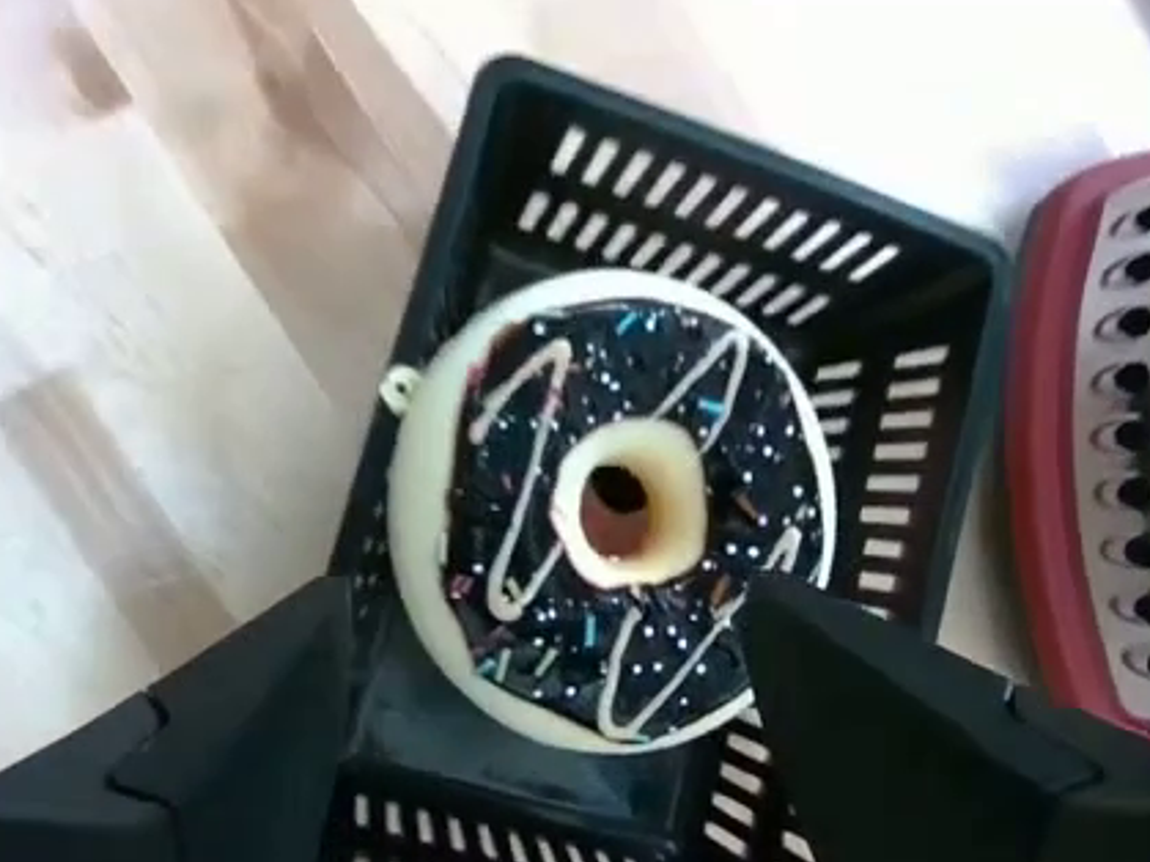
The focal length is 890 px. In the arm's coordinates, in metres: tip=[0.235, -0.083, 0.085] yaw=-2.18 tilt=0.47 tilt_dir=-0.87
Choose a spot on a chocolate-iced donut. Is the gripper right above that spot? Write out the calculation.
Chocolate-iced donut: at (613, 506)
Going straight down, the gripper lands at: (525, 605)
Error right in the image ≈ 0.018 m
Error up in the image ≈ 0.016 m
Image right, in the arm's axes = (cos(yaw), sin(yaw)) = (cos(-2.18), sin(-2.18)) = (-0.572, -0.820)
Image up, in the arm's axes = (-sin(yaw), cos(yaw)) = (0.820, -0.572)
Move = error right × image right + error up × image up = 0.018 × (-0.572, -0.820) + 0.016 × (0.820, -0.572) = (0.003, -0.024) m
New position = tip + move = (0.235, -0.083) + (0.003, -0.024) = (0.238, -0.107) m
Length of the move = √(0.003² + (-0.024)²) = 0.024 m
Lined up (within 0.02 m)? 0.024 ≥ 0.02, so no
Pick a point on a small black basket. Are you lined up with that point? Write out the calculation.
Small black basket: at (901, 289)
Going straight down, the gripper lands at: (525, 605)
Error right in the image ≈ 0.088 m
Error up in the image ≈ 0.065 m
Image right, in the arm's axes = (cos(yaw), sin(yaw)) = (cos(-2.18), sin(-2.18)) = (-0.572, -0.820)
Image up, in the arm's axes = (-sin(yaw), cos(yaw)) = (0.820, -0.572)
Move = error right × image right + error up × image up = 0.088 × (-0.572, -0.820) + 0.065 × (0.820, -0.572) = (0.003, -0.109) m
New position = tip + move = (0.235, -0.083) + (0.003, -0.109) = (0.238, -0.192) m
Length of the move = √(0.003² + (-0.109)²) = 0.109 m
Lined up (within 0.02 m)? 0.109 ≥ 0.02, so no
